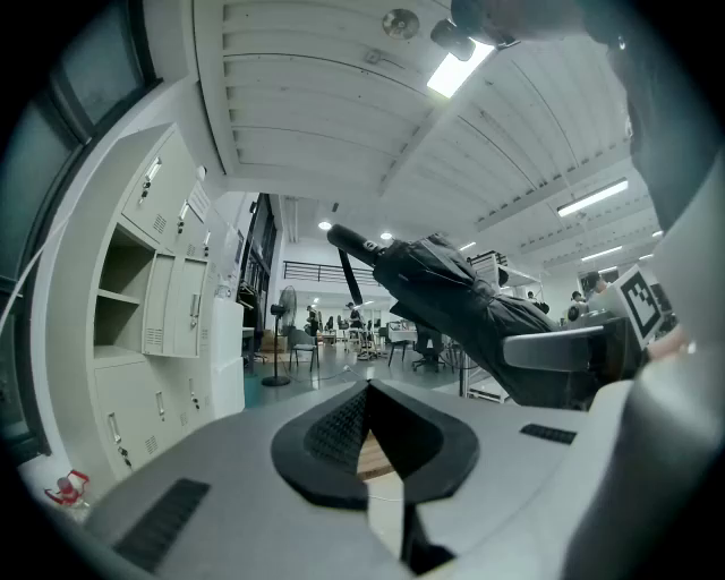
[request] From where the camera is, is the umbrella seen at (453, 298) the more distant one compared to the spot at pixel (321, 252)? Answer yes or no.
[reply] no
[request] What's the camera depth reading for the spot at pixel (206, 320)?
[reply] 0.88 meters
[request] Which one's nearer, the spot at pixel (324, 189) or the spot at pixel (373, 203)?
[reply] the spot at pixel (324, 189)
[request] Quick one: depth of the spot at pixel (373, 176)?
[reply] 1.86 meters
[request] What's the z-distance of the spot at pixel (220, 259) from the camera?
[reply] 1.08 meters
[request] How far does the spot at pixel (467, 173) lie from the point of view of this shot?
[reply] 1.70 meters
